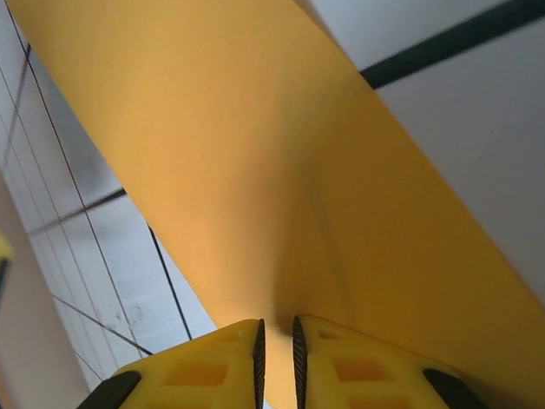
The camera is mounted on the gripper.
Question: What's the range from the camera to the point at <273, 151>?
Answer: Approximately 7.8 centimetres

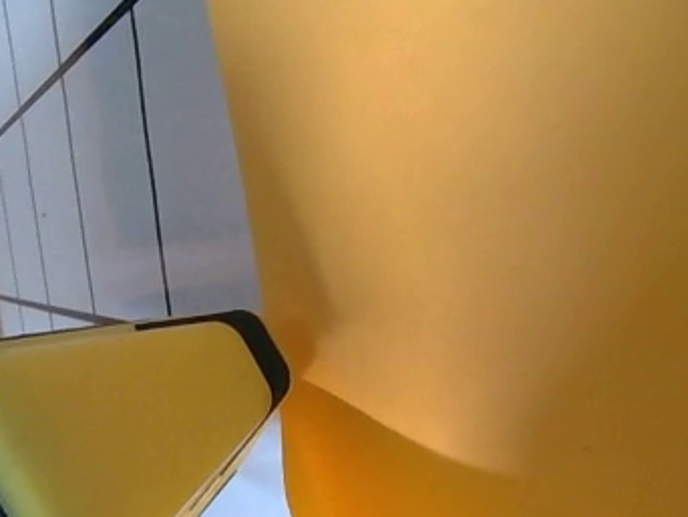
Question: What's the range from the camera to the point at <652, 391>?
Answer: Approximately 9.2 centimetres

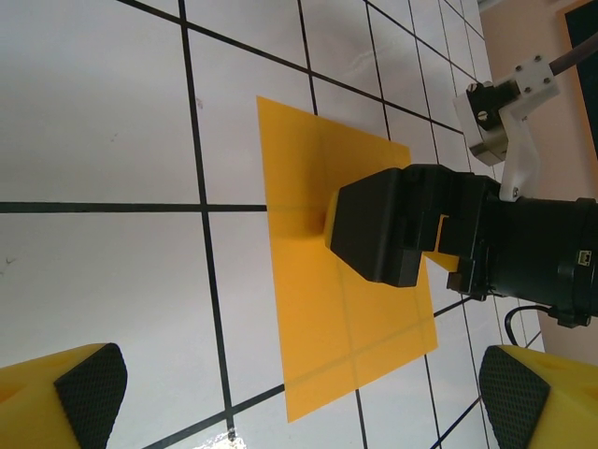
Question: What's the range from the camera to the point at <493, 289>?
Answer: Approximately 20.1 centimetres

